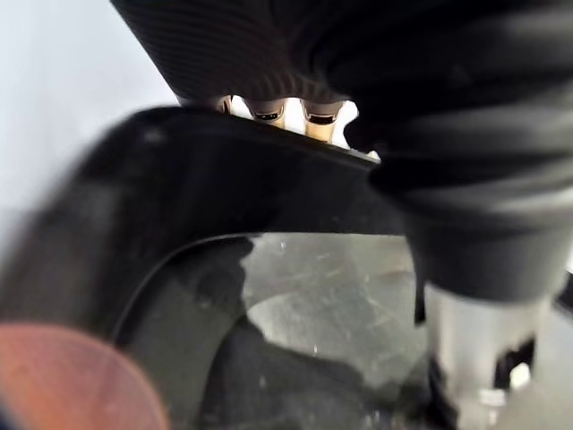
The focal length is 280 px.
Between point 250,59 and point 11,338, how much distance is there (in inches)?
6.42

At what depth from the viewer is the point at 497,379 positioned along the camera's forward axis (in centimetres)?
7.3

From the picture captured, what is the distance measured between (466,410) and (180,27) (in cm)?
12.9

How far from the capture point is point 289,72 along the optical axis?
7.8cm

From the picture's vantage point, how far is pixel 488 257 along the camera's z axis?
0.186 ft

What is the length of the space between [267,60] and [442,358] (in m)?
0.094

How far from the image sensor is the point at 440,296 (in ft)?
0.229

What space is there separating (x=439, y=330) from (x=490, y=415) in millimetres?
33

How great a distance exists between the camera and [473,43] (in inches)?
1.61

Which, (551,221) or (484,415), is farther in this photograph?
(484,415)

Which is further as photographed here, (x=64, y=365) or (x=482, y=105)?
(x=64, y=365)

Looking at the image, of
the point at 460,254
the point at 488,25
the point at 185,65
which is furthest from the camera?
the point at 185,65

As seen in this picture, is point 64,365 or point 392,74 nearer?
point 392,74

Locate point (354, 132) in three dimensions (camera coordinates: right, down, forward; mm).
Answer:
(14, -23, 66)

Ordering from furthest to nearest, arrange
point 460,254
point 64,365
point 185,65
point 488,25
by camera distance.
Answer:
1. point 64,365
2. point 185,65
3. point 460,254
4. point 488,25

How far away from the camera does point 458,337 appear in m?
0.071

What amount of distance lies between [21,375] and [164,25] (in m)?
0.155

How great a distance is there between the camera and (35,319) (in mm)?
137

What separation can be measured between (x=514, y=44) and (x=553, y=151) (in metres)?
0.019

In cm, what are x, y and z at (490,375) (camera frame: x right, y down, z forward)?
(5.1, 3.8, 7.3)

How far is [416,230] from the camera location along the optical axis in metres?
0.062

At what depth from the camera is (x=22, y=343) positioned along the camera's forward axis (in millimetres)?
131

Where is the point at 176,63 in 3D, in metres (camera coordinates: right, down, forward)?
(-0.033, -0.048, 0.081)
